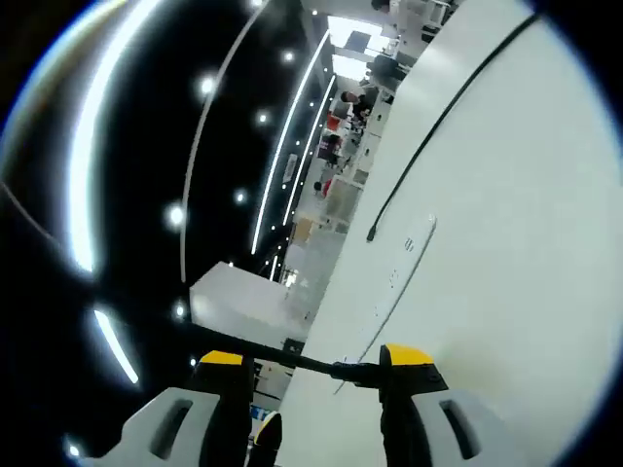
Guess how far the strip at (404, 263) is from the lens.
A) 957 mm
B) 456 mm
C) 218 mm
Answer: C) 218 mm
I want to know how far pixel (318, 342) is from the strip at (404, 263).
A) 281 mm
B) 532 mm
Answer: B) 532 mm
Along the viewing direction, how far away is pixel (411, 120)?
A) 101 mm
B) 185 mm
C) 339 mm
D) 619 mm
Answer: C) 339 mm
what is distance of pixel (462, 208) to the camera
A) 21 mm
B) 71 mm
C) 38 mm
D) 133 mm
Answer: D) 133 mm
